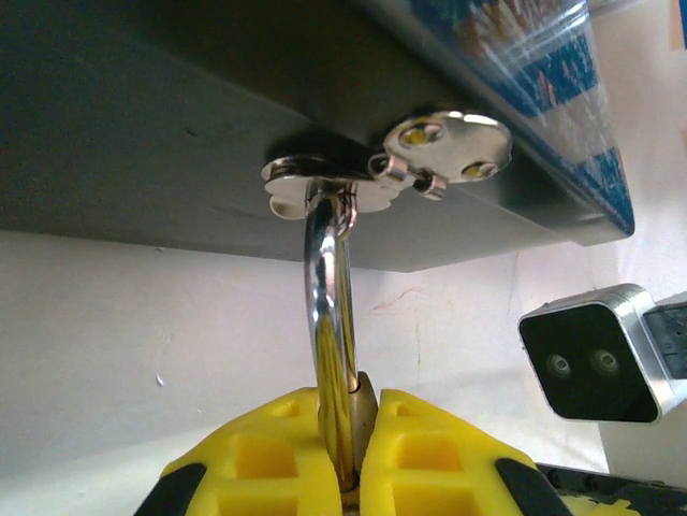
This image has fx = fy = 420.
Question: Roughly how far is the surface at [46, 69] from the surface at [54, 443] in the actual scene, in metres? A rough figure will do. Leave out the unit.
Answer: 0.09

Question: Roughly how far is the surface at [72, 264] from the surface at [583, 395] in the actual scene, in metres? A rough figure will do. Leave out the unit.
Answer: 0.17

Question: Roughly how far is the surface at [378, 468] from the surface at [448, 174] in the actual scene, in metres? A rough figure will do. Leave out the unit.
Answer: 0.05

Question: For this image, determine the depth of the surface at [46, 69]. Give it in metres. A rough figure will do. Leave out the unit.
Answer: 0.04

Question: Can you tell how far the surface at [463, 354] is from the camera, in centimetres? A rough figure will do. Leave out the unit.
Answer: 25

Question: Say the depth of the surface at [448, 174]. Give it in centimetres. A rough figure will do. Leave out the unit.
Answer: 7

